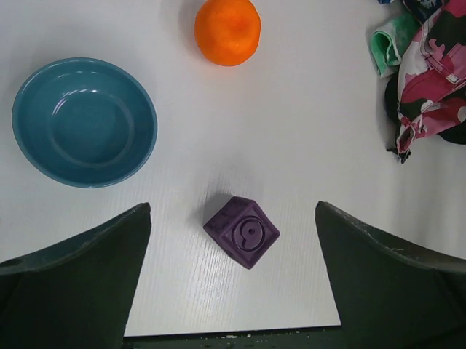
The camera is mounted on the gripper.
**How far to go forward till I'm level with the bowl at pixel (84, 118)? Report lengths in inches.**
Roughly 5.7 in ahead of the tips.

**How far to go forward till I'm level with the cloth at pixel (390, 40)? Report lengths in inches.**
Roughly 14.0 in ahead of the tips.

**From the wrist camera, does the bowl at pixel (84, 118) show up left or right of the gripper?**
From what I can see, left.

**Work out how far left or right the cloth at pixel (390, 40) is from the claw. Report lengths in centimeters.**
It comes to 24.2 cm to the right.

